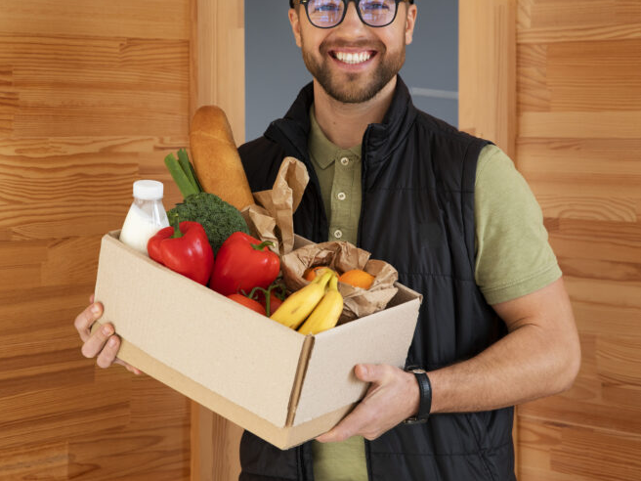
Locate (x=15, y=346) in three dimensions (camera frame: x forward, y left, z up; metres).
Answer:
(1.79, 0.64, -0.22)

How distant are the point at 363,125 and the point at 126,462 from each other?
97cm

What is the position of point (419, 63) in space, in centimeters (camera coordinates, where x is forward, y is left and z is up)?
(262, -30, 54)

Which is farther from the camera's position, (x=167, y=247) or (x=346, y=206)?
(x=346, y=206)

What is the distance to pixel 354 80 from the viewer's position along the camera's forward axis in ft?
4.83

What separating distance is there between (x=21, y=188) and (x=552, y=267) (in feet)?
3.54

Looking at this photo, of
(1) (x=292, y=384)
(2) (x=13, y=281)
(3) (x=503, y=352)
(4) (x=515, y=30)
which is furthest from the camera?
(4) (x=515, y=30)

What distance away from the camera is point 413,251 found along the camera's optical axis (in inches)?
55.1

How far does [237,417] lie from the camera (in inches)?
46.3

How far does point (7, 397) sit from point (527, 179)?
1337mm

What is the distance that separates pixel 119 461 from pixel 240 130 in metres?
0.82

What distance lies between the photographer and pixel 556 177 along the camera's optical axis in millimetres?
2173

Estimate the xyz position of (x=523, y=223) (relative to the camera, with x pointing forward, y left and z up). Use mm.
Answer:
(1380, -321, 27)

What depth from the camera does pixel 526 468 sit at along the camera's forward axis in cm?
226

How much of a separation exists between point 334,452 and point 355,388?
0.29 m

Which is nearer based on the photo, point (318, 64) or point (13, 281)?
point (318, 64)

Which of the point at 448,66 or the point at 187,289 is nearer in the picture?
the point at 187,289

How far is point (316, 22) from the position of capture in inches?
58.2

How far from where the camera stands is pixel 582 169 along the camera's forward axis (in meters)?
2.14

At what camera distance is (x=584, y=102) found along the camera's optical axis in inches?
83.7

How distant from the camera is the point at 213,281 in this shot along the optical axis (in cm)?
118

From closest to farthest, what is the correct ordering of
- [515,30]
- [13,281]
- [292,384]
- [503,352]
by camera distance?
[292,384], [503,352], [13,281], [515,30]

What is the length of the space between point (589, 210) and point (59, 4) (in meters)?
1.33
